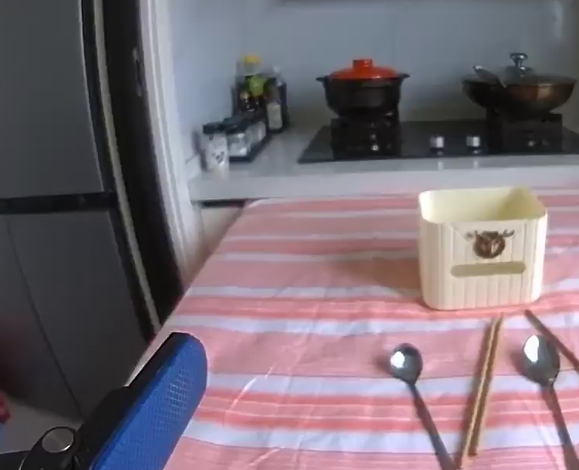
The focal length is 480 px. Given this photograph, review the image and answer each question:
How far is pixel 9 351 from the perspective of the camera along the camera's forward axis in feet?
4.689

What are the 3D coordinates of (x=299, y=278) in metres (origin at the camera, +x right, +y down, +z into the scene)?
(0.014, 0.065, 0.721)

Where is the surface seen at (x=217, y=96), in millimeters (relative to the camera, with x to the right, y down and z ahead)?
(-212, -376, 1280)

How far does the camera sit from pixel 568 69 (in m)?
1.299

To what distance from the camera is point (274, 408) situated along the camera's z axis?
1.558 ft

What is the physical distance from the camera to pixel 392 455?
1.286 ft

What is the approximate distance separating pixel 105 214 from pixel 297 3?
2.906 feet

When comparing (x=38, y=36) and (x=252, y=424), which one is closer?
(x=252, y=424)

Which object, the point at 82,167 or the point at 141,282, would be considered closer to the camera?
the point at 82,167

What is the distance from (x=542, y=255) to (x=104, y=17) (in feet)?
3.133

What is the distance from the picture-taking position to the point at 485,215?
648 mm

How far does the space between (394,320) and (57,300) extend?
3.462ft

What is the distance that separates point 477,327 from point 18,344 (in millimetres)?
1461

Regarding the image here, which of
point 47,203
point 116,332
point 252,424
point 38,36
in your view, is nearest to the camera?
point 252,424

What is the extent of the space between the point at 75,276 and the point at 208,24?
75.8 centimetres

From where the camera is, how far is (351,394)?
1.577ft

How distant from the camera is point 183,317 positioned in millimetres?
654

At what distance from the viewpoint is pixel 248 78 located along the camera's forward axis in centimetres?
139.2

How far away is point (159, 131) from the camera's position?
38.84 inches

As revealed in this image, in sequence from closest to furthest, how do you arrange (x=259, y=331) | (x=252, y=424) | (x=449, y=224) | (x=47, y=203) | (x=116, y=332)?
1. (x=252, y=424)
2. (x=449, y=224)
3. (x=259, y=331)
4. (x=47, y=203)
5. (x=116, y=332)

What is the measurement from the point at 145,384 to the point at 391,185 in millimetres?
941

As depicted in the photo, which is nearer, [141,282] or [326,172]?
[326,172]

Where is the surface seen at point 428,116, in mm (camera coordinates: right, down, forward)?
(445, -387, 1470)
